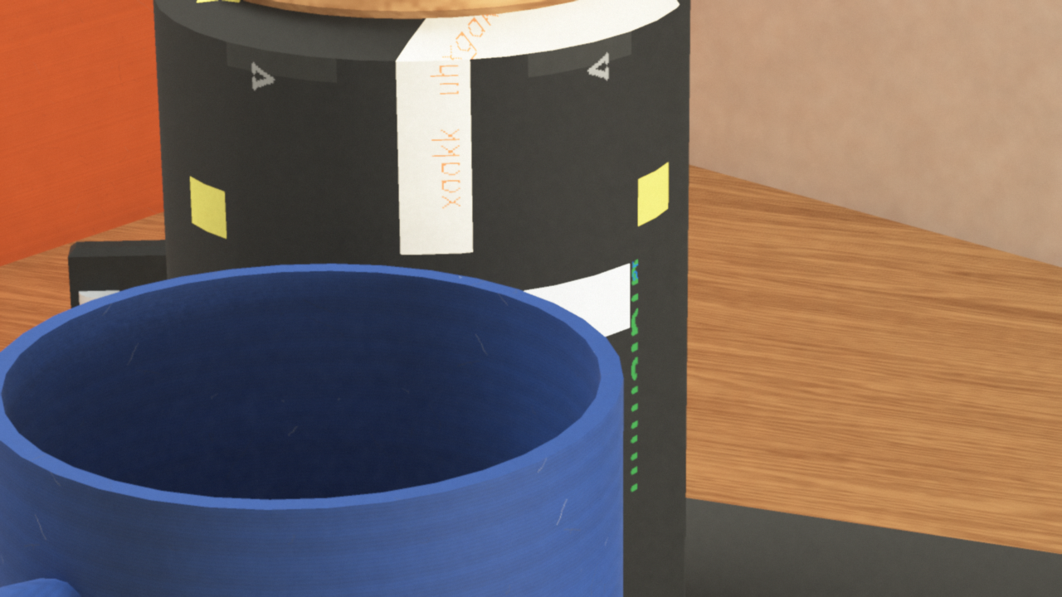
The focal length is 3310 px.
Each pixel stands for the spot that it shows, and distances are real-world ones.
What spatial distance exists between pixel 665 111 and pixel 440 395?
75 millimetres

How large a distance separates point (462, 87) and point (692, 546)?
16.0cm

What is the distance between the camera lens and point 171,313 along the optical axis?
484 millimetres

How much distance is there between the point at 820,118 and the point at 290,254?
435.0 centimetres

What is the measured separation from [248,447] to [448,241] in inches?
1.94

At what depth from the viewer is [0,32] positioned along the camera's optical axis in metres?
4.556

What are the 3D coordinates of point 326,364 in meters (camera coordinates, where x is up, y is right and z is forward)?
(-0.010, -0.031, 0.494)

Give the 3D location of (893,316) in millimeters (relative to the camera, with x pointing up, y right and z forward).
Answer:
(-24, 487, 4449)

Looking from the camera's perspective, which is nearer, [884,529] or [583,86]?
[583,86]

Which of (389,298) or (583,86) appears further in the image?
(583,86)

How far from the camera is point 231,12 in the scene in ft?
1.719

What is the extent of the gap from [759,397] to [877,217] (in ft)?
2.316

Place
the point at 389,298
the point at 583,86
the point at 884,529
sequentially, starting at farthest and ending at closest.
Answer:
the point at 884,529
the point at 583,86
the point at 389,298

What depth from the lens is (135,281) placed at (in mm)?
2258

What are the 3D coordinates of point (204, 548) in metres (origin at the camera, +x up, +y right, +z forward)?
(-0.031, -0.041, 0.413)

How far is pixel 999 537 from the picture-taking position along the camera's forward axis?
149.50 inches

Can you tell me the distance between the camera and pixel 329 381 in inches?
19.49

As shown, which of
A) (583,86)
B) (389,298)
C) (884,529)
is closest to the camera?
(389,298)

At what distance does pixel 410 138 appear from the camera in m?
0.515

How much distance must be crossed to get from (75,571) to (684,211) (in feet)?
0.539

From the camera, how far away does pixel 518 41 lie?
0.514 m

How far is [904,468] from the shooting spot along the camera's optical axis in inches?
156.79
